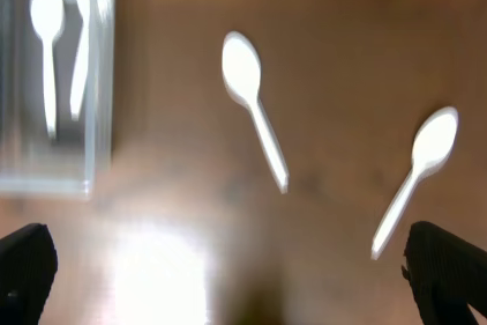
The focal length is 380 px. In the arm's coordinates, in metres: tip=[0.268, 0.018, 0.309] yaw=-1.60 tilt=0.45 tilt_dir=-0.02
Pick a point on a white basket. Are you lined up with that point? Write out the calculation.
White basket: pixel (102, 82)
Spot straight below the gripper: (225, 152)
Gap right in the image ≈ -0.134 m
Gap up in the image ≈ 0.075 m
Image right, in the arm's axes = (cos(yaw), sin(yaw)) = (cos(-1.60), sin(-1.60)) = (-0.029, -1.000)
Image up, in the arm's axes = (-sin(yaw), cos(yaw)) = (1.000, -0.029)
Move = gap right × image right + gap up × image up = -0.134 × (-0.029, -1.000) + 0.075 × (1.000, -0.029) = (0.079, 0.132) m
Goal = tip + move = (0.268, 0.018) + (0.079, 0.132) = (0.347, 0.150) m
Length of the move = √(0.079² + 0.132²) = 0.154 m
Lined up (within 0.02 m)? 0.154 ≥ 0.02, so no
